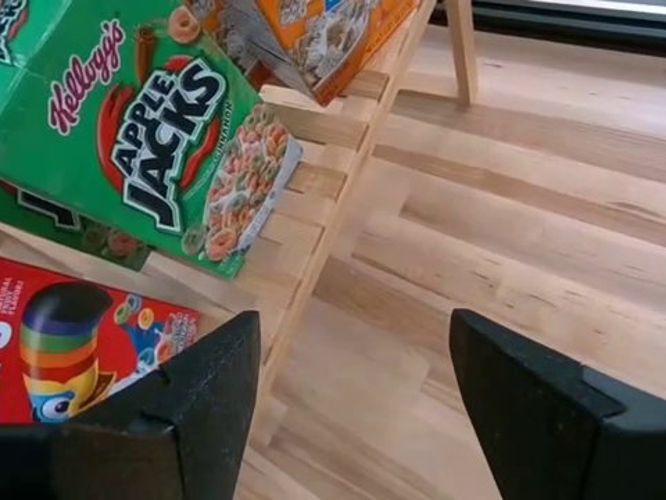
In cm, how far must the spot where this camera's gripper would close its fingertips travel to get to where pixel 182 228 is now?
9.7

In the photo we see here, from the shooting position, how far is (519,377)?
0.076m

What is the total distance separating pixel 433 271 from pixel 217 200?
21.8 centimetres

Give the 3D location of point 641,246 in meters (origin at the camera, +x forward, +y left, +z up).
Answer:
(0.314, -0.212, 0.002)

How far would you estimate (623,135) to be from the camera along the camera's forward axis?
339 mm

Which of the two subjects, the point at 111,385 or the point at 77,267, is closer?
the point at 111,385

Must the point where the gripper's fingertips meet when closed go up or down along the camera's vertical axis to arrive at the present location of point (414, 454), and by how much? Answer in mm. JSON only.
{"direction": "down", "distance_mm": 128}

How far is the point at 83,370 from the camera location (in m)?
0.154

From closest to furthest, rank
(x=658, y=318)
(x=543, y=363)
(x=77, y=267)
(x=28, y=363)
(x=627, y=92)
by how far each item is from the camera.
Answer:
(x=543, y=363) < (x=28, y=363) < (x=77, y=267) < (x=658, y=318) < (x=627, y=92)

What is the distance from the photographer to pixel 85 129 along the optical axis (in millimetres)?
129

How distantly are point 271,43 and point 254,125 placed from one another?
38 mm

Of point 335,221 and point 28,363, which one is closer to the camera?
point 28,363

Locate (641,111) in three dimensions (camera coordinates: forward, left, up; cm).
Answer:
(33.9, -22.9, 10.3)

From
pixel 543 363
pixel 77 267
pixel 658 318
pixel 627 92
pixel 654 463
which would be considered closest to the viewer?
pixel 654 463

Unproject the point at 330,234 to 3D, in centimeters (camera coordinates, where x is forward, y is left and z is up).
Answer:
(21.4, 0.1, 0.8)

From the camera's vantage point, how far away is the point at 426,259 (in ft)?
1.186

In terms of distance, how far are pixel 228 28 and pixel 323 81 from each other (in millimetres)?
50

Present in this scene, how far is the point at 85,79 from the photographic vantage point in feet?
0.407

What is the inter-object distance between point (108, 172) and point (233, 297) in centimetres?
8.9

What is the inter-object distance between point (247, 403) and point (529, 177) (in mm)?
325

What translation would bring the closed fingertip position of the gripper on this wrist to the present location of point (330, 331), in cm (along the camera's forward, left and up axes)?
(26.1, 0.9, -4.8)

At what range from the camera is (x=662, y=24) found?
1.117ft

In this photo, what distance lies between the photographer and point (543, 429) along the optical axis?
2.76 inches

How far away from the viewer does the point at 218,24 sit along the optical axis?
0.200m

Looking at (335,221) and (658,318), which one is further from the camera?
(658,318)

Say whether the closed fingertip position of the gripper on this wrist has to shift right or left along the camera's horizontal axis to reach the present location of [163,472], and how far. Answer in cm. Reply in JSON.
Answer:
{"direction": "left", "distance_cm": 2.8}
